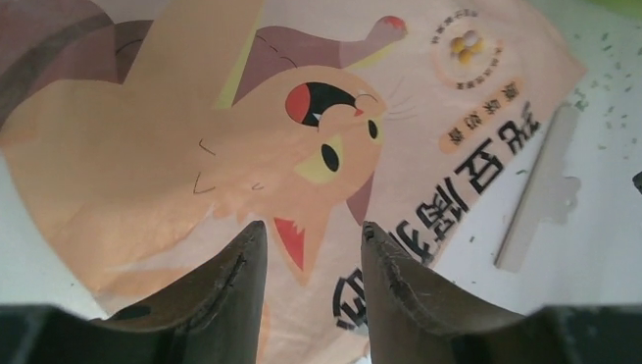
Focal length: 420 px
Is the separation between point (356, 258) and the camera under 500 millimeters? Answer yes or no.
Yes
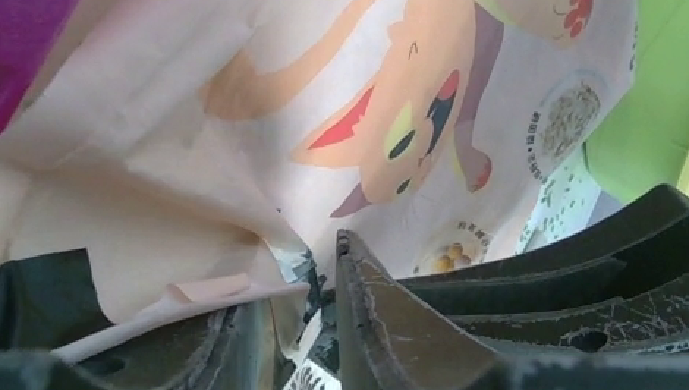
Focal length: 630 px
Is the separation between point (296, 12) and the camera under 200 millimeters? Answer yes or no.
Yes
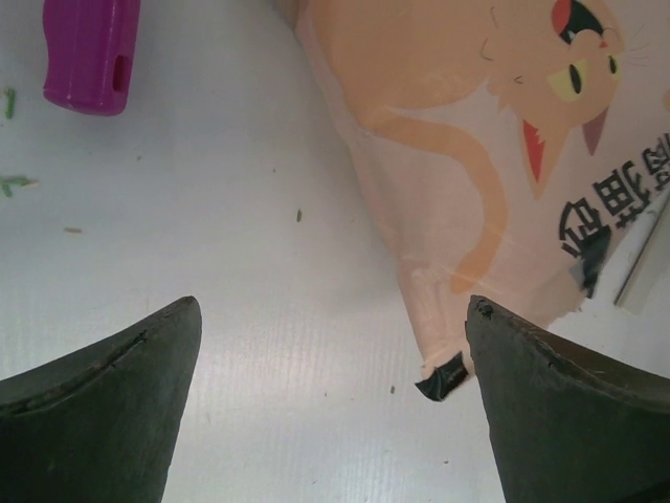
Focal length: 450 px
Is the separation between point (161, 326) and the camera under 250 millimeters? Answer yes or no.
Yes
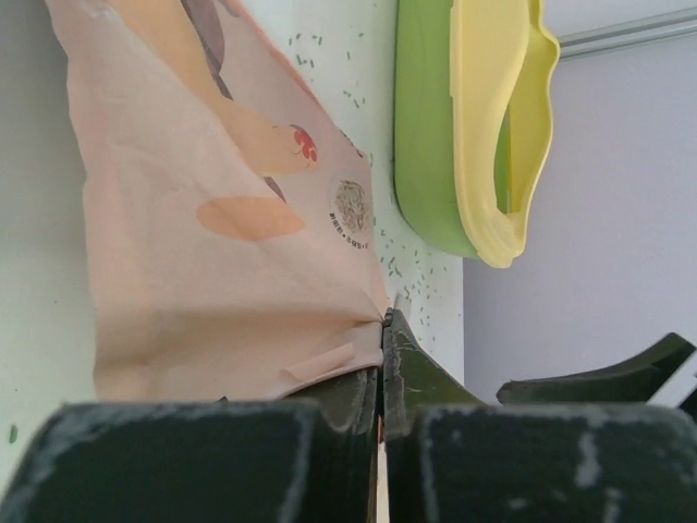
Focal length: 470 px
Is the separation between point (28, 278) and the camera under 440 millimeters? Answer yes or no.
Yes
